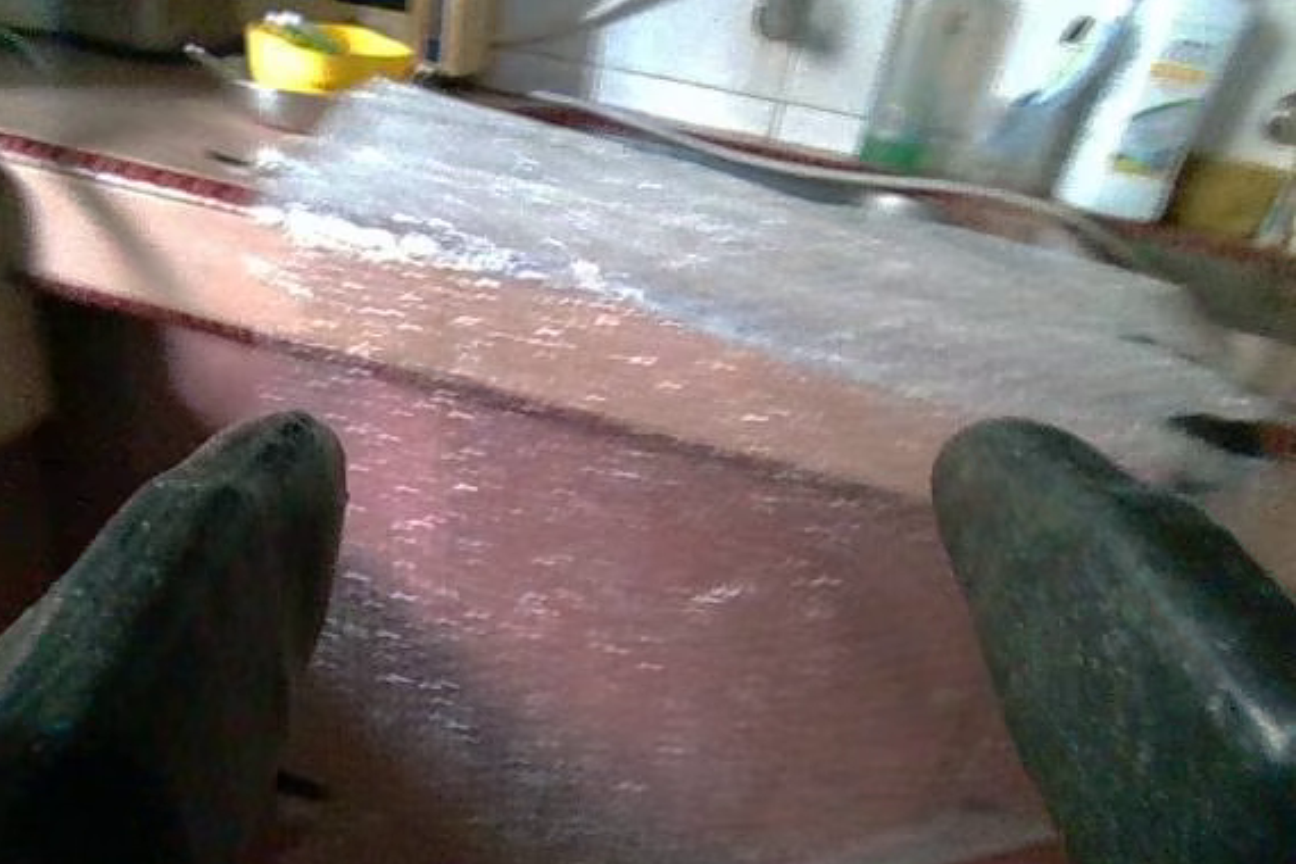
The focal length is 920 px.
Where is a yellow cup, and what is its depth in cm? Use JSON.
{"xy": [283, 64], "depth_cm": 58.8}
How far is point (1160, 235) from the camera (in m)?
0.809
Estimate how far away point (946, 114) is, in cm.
86.8
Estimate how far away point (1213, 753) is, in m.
0.060
